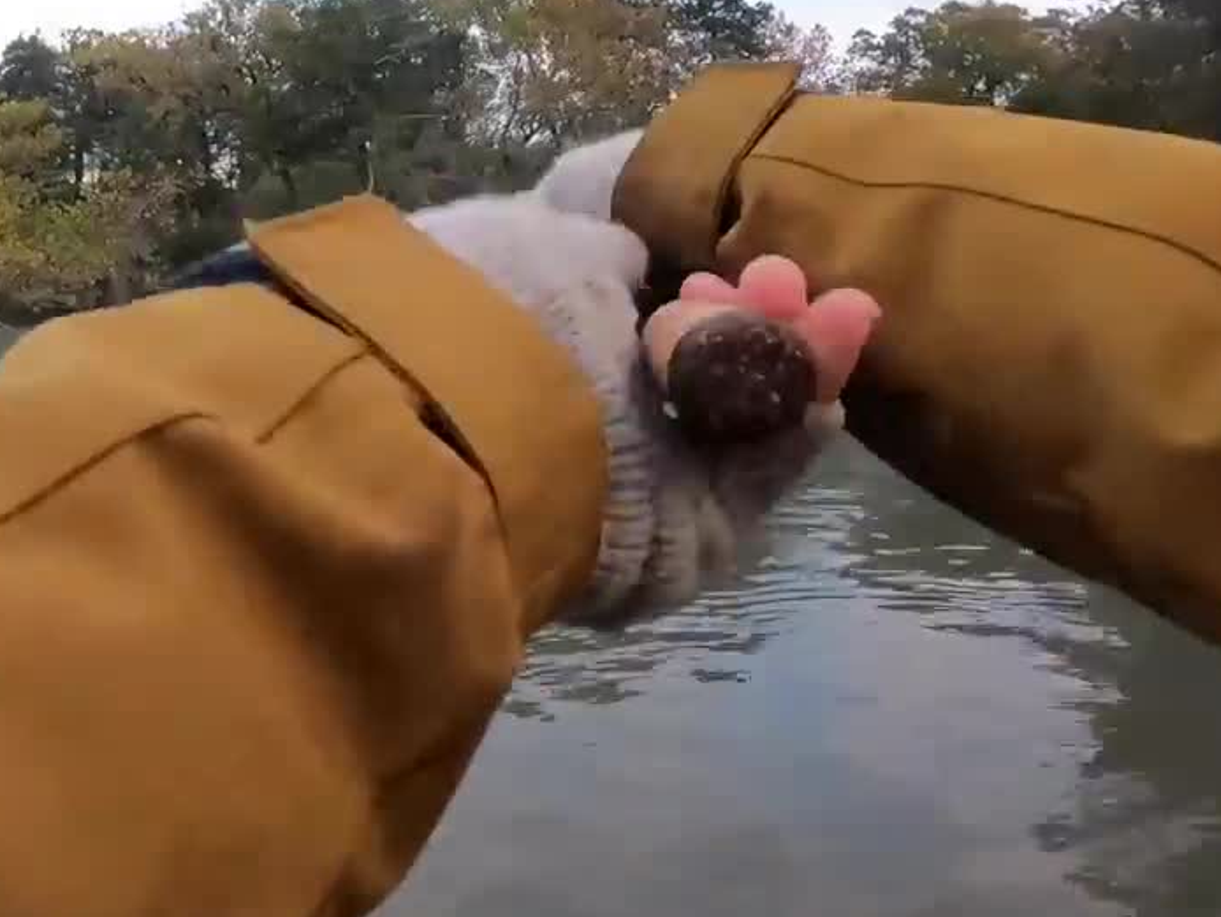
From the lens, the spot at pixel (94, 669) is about 675 mm away.
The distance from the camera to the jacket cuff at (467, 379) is 696 mm.
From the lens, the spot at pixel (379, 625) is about 686 mm away.
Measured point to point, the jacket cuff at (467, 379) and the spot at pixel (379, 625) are 76 mm apart.
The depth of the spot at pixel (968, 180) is 712 mm.
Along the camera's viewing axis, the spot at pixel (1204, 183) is 705 mm out.
